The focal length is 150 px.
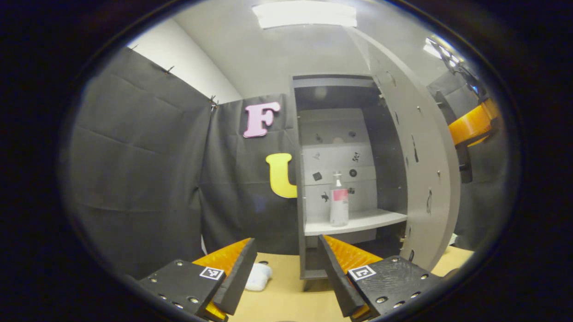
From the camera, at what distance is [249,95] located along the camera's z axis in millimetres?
3092

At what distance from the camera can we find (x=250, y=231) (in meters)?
0.94

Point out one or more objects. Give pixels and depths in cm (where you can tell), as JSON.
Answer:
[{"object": "cabinet door", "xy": [425, 171]}, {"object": "single shelf", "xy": [361, 222], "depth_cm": 44.3}, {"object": "bottle", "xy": [339, 201], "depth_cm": 45.5}, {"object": "table", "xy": [287, 295]}]

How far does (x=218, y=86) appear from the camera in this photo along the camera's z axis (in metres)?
2.16

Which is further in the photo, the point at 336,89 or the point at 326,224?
the point at 336,89

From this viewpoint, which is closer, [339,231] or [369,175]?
[339,231]

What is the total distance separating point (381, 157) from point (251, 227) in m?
0.97

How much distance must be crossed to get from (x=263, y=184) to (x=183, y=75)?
75.89 inches

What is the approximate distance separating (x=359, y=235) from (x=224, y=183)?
999mm

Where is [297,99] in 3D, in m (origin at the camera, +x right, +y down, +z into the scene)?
(0.057, -0.357, 0.695)

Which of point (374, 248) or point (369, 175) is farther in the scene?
point (369, 175)

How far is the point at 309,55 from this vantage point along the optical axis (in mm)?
1898

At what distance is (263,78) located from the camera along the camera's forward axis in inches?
99.67

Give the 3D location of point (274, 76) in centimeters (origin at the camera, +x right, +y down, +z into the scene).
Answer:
(-23.9, -191.7, 249.4)

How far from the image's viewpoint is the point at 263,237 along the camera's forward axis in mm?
919

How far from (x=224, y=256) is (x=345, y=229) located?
430 mm

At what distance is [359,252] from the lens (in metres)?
0.09

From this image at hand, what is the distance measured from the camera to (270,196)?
983mm
